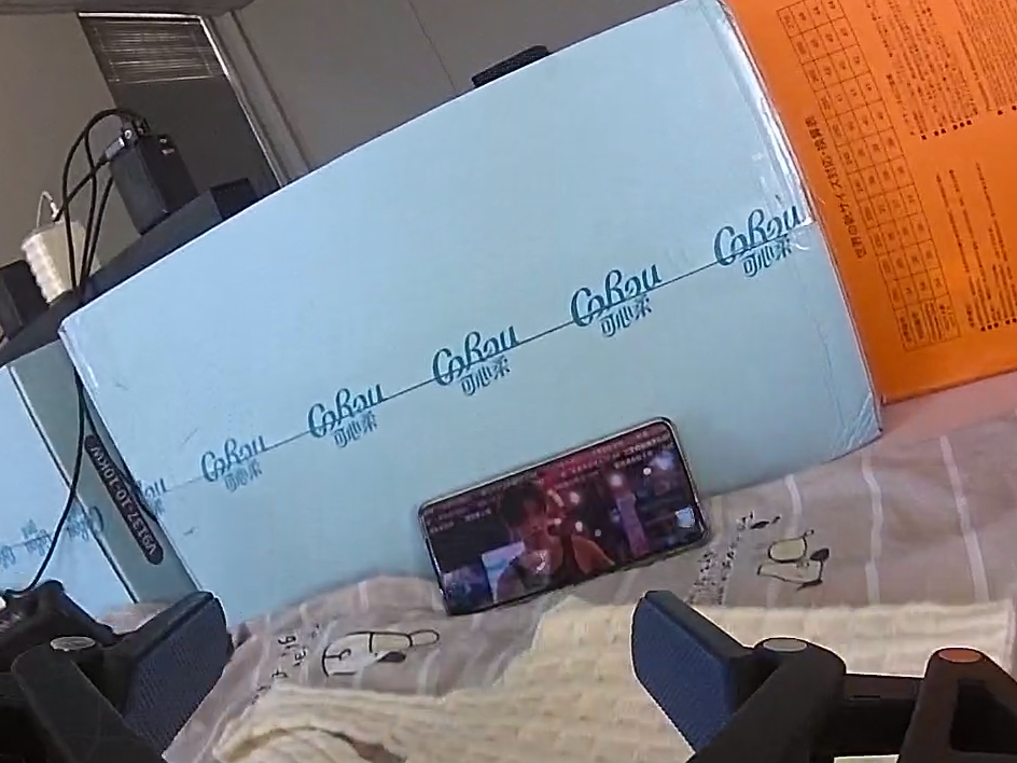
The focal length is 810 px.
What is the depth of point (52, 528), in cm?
62.4
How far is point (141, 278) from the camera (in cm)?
49.6
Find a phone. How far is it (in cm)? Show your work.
Position in the image: (614, 503)
Edge pixels: (434, 569), (689, 477)
Span in the image = √((689 − 434)² + (569 − 477)²) = 271 px
Physical span ≈ 16.1 cm
Depth = focal length × physical span / span in the image = 810 × 16.1 / 271 = 48.1 cm
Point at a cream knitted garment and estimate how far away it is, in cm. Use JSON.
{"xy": [567, 737], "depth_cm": 29.6}
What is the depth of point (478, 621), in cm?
45.4
